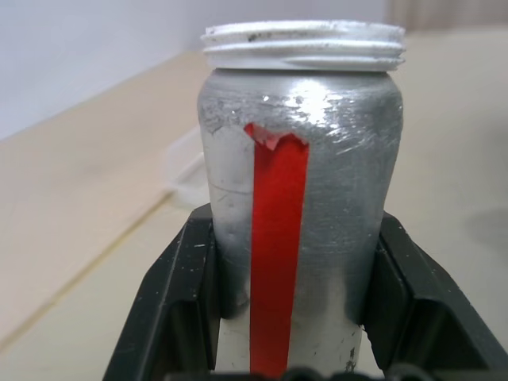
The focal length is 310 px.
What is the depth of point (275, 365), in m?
0.07
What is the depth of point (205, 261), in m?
0.07
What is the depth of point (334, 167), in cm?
5.7
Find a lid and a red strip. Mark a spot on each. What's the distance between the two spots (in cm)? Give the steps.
Lid: pixel (339, 44), depth ≈ 5.3 cm
Red strip: pixel (281, 155), depth ≈ 5.6 cm
Offset across the image ≈ 2.1 cm
Depth offset = 5.6 − 5.3 = 0.3 cm
Straight-line distance = √(offset across the image² + depth offset²) = √(2.1² + 0.3²) = 2.1 cm
